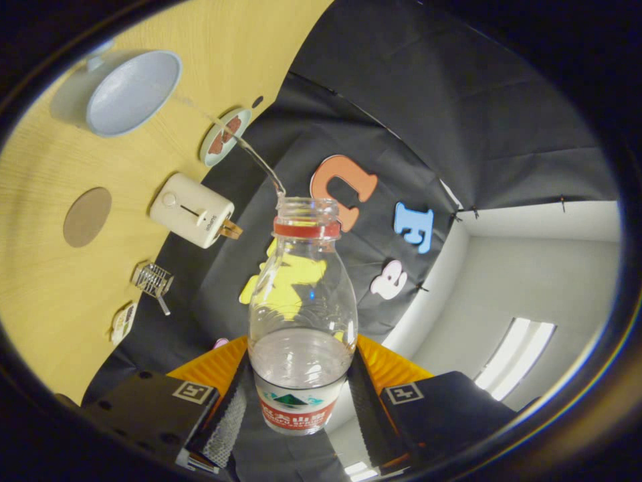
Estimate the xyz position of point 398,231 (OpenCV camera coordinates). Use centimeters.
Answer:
(43.0, -6.3, 115.7)

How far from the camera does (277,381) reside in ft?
0.291

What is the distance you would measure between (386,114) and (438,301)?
1.729 m

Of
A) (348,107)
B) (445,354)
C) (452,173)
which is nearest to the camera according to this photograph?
(348,107)

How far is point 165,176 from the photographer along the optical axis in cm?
32.1

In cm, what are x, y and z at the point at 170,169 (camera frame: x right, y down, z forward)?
(-28.1, -16.1, 32.4)

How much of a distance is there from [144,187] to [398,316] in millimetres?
1509

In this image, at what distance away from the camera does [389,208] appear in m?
1.090

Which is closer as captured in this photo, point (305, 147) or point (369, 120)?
point (305, 147)

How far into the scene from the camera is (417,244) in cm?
125.8

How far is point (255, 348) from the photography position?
0.312 ft

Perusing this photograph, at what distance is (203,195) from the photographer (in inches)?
14.26

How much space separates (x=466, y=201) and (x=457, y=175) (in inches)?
12.76

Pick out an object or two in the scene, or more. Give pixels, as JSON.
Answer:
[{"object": "pale blue cup", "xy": [134, 92]}, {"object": "clear plastic bottle", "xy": [302, 314]}]

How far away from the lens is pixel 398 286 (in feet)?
4.137

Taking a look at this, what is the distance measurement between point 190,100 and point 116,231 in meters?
0.262

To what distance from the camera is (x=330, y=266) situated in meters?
0.100
